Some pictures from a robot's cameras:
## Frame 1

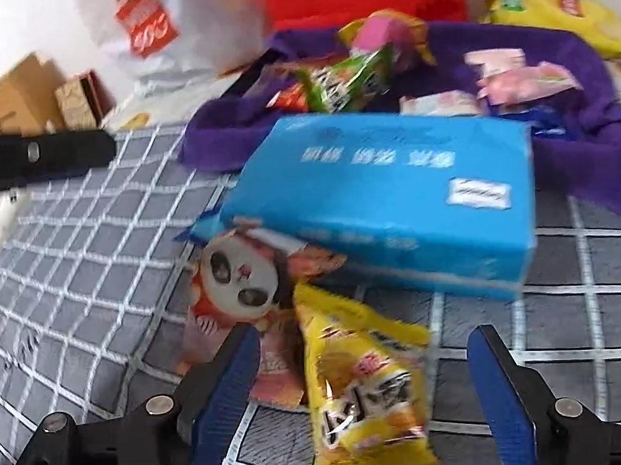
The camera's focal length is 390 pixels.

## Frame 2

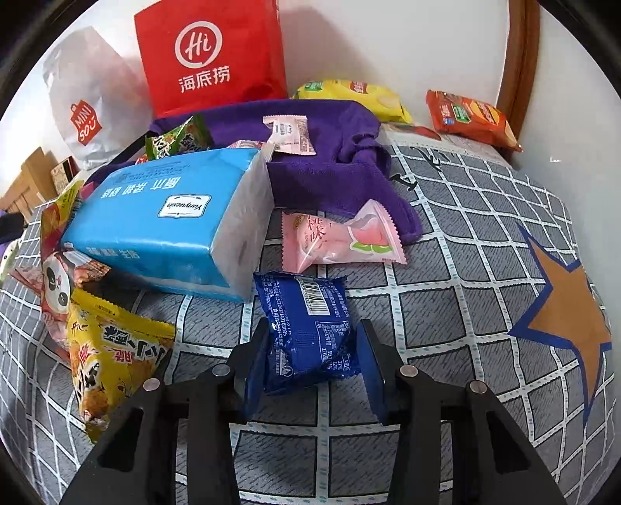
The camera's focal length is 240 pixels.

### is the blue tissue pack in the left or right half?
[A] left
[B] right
[A] left

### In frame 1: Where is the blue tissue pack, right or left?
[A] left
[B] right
[B] right

